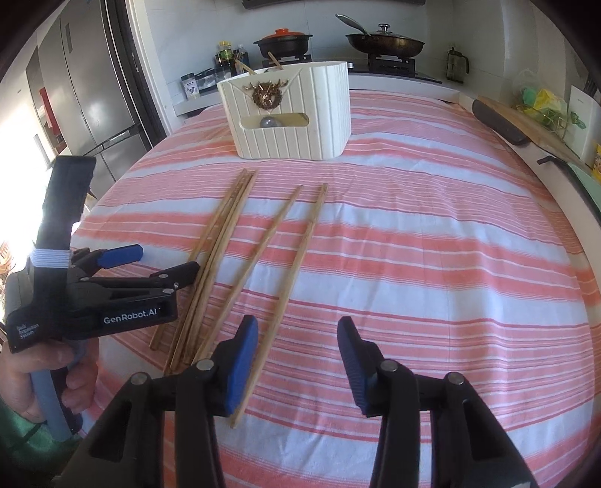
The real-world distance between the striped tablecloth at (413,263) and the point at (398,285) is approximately one inch.
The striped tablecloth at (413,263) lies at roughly seven inches from the camera.
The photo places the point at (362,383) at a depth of three inches.
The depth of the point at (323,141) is ten inches.
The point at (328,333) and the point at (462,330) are four inches apart.
